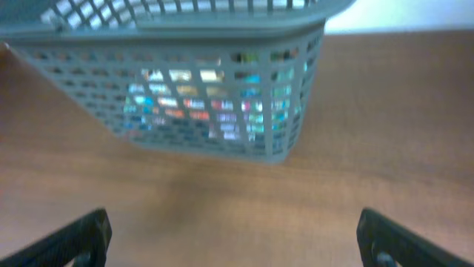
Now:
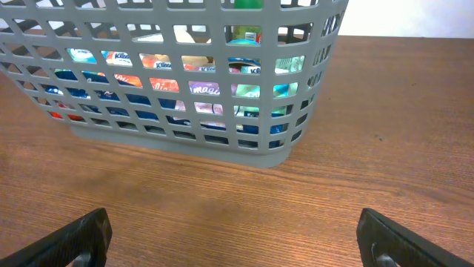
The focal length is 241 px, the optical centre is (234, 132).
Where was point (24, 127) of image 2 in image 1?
[95, 142]
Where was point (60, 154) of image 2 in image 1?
[127, 162]
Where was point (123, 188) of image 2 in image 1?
[177, 184]
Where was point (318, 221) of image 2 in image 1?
[307, 200]
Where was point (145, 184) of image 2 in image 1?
[191, 181]
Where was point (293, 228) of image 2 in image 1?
[291, 205]
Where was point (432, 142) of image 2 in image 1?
[394, 137]
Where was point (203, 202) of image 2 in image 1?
[232, 191]
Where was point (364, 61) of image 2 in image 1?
[352, 62]
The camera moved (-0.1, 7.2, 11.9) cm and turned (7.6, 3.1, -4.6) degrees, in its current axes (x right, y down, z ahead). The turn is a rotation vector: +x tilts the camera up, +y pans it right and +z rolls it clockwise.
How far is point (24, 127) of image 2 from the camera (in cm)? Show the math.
In image 1: (95, 142)
Lens distortion: small
With the camera's turn undone = (95, 142) rotated by (-7.6, -3.1, 4.6) degrees = (74, 163)
Shift in x = 74 - 24 = 50 px
Pixels from centre = 74 - 234 = -160 px
Depth = (focal length * move right - pixels from centre * move ahead) / shift = (241 * (-0.1) - (-160) * 11.9) / 50 = (-24.1 - (-1904)) / 50 = 1879.9 / 50 = 37.6 cm
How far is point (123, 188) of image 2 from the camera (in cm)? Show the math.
In image 1: (177, 184)
Lens distortion: small
With the camera's turn undone = (177, 184) rotated by (-7.6, -3.1, 4.6) degrees = (155, 214)
Shift in x = 155 - 123 = 32 px
Pixels from centre = 155 - 234 = -79 px
Depth = (focal length * move right - pixels from centre * move ahead) / shift = (241 * (-0.1) - (-79) * 11.9) / 32 = (-24.1 - (-940.1)) / 32 = 916 / 32 = 28.6 cm
